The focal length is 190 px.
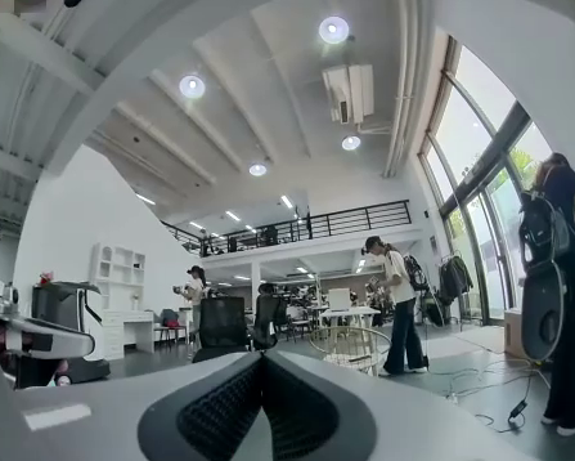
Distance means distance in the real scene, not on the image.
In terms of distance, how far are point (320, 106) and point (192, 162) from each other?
439.5 centimetres

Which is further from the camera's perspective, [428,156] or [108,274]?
[428,156]

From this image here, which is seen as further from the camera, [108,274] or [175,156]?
[175,156]

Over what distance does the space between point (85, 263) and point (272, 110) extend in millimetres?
5631

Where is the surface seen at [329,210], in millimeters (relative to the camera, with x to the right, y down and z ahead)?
(1352, -645, 6233)

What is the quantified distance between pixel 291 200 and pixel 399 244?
396.0cm

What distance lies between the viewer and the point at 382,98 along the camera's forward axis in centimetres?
438.0

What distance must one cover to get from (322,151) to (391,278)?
566.0 cm

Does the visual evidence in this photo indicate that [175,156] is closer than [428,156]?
No

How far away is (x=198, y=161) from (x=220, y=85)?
290.4 cm

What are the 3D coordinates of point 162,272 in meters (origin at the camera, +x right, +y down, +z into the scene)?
(-2.720, 0.871, 3.656)

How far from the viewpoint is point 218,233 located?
7698mm

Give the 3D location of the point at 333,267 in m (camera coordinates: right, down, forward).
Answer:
(1.837, 1.412, 7.520)

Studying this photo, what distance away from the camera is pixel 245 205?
6.994m

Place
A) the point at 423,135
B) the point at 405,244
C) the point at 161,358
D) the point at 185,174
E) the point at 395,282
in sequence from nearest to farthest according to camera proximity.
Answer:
1. the point at 395,282
2. the point at 161,358
3. the point at 423,135
4. the point at 405,244
5. the point at 185,174

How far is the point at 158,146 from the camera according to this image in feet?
16.909

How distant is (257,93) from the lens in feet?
15.098

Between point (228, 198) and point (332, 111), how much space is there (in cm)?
465.6

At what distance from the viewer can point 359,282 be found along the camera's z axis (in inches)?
293.17

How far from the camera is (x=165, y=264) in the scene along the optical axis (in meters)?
3.786

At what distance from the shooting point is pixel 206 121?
5.051 meters

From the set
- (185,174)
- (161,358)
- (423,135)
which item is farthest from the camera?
(185,174)

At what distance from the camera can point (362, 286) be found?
7.361m
